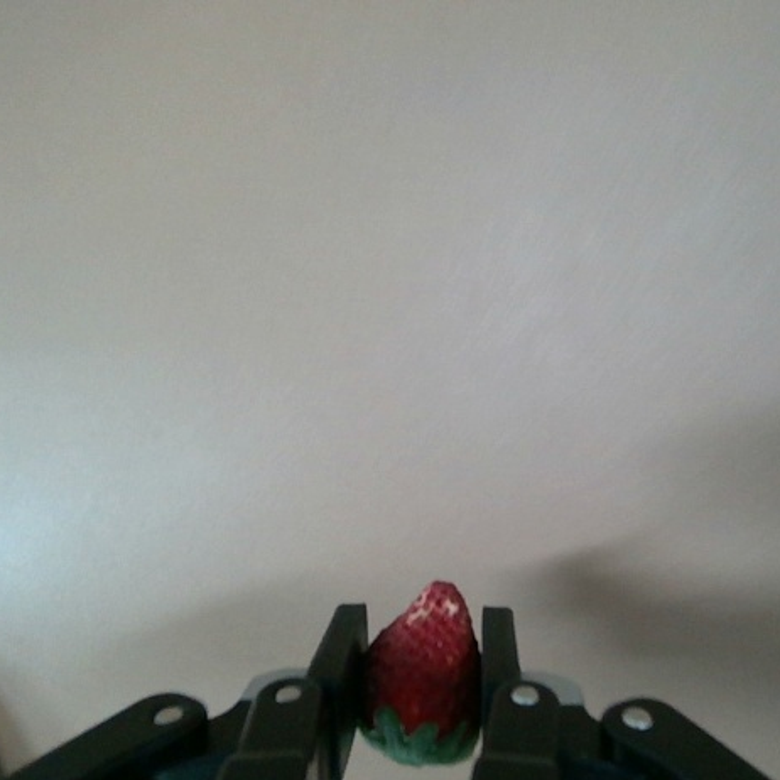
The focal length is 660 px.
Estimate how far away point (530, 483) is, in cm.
21.1
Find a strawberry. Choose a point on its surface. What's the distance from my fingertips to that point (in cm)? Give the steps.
Where the fingertips would meet: at (427, 645), depth ≈ 16.4 cm
Strawberry: at (422, 662), depth ≈ 13.8 cm
Forward = object depth - fingertip depth = 13.8 - 16.4 = -2.6 cm
Right of the fingertips ≈ 0.1 cm
Down from the fingertips ≈ -0.6 cm
Distance = √(forward² + right² + down²) = √((-2.6)² + 0.1² + (-0.6)²) = 2.7 cm
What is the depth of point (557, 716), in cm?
11.3
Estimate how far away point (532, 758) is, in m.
0.095
